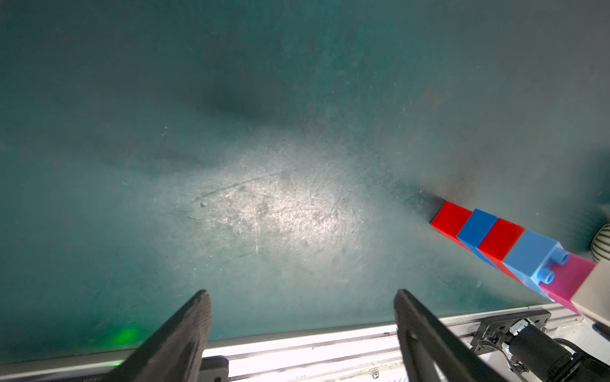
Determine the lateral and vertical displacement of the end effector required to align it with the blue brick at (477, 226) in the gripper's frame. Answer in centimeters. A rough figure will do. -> Right: 16 centimeters, down: 3 centimeters
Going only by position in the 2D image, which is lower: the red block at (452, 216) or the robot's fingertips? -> The robot's fingertips
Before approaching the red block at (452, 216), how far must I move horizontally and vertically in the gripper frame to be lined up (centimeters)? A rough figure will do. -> Right: 16 centimeters, down: 4 centimeters
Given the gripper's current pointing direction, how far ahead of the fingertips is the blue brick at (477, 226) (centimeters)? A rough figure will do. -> Approx. 9 centimeters
